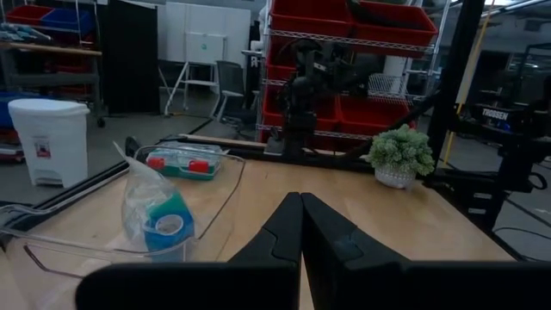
[request] From the camera's viewpoint, is the spot at x=29, y=239 closer in than the spot at x=438, y=158? Format: JSON
[reply] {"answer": true}
[request] Compute the depth of the spot at x=432, y=195 in camera coordinates. [meters] Format: JSON
[reply] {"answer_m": 0.660}
[request] am i right that the spot at x=78, y=77 is further from camera than the spot at x=527, y=210
Format: JSON
[reply] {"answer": true}
[request] How far do you reckon the spot at x=432, y=195 is from the spot at x=291, y=258 in meters? Format: JSON
[reply] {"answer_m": 0.708}
